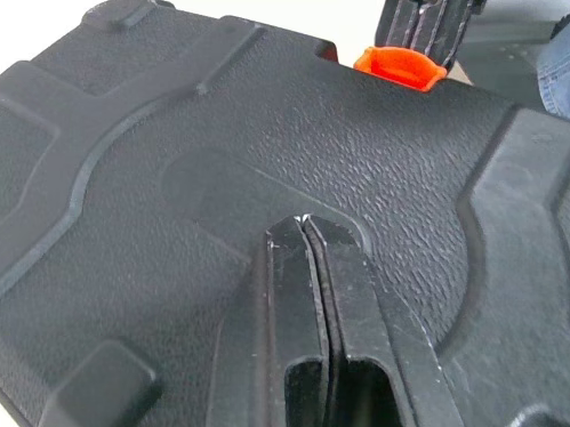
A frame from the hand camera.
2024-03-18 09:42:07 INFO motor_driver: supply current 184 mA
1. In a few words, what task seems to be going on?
Possibly handling or opening a case
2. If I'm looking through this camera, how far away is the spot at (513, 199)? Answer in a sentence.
The spot at (513, 199) sits about 10.9 centimetres away.
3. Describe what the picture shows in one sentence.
A black gripper with its fingers together is over a textured black plastic case that has raised ridges and an orange part at its far edge.
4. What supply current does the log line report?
The log line reports a supply current of 184 mA.
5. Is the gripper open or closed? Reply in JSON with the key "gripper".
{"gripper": "closed"}
